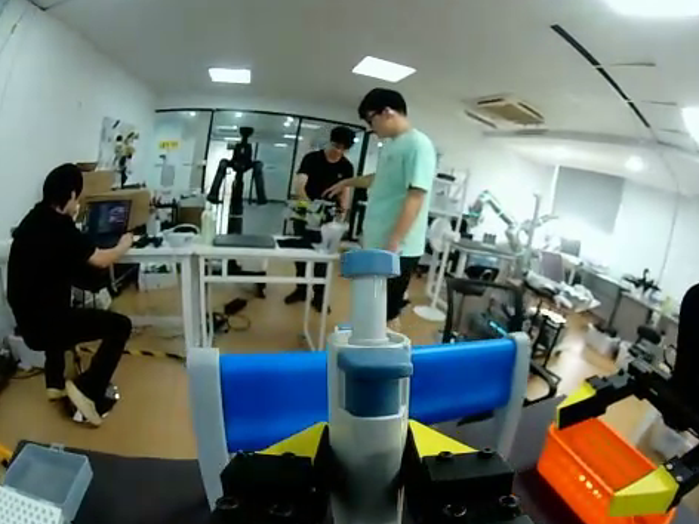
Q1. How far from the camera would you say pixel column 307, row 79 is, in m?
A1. 3.914 m, roughly.

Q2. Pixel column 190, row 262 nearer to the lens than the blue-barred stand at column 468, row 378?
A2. No

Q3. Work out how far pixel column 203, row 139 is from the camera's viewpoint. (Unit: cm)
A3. Roughly 489.1 cm.

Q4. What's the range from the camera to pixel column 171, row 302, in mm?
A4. Maybe 2499 mm.

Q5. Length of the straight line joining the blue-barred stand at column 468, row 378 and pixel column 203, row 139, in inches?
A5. About 230.6 in apart.

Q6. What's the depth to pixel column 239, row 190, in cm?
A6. 279.1 cm or so.

